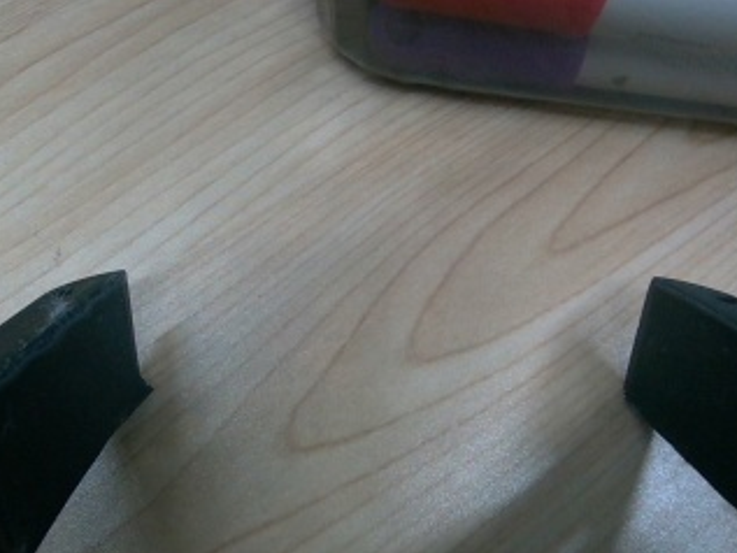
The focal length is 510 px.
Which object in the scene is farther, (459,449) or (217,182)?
(217,182)

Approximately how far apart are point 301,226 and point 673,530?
0.295 feet

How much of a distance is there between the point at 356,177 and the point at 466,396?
54mm

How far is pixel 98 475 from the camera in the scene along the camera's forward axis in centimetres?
8.8

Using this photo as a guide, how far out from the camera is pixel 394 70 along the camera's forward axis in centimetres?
12.6

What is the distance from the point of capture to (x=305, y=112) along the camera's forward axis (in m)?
0.125

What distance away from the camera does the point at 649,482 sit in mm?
94

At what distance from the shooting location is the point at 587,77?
0.395 ft

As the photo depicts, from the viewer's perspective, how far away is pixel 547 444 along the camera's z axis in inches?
3.75

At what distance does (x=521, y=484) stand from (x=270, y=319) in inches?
2.21

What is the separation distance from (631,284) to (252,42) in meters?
0.110

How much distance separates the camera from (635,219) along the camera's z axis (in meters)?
0.117

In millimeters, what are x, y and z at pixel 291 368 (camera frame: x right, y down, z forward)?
(-15, 18, 98)

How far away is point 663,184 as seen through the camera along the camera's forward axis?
0.122 metres

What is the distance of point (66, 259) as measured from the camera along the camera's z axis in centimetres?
10.4

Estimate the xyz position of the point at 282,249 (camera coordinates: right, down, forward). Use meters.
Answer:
(-0.019, -0.006, 0.109)

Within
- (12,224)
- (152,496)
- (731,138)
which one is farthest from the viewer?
(731,138)

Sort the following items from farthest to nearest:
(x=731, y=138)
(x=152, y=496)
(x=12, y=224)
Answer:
(x=731, y=138)
(x=12, y=224)
(x=152, y=496)

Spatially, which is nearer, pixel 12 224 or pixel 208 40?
pixel 12 224

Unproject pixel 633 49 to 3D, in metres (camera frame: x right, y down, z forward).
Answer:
(0.058, -0.049, 0.113)

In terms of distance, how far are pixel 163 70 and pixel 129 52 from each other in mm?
12

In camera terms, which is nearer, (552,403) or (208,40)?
(552,403)

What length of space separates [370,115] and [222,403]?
0.077m
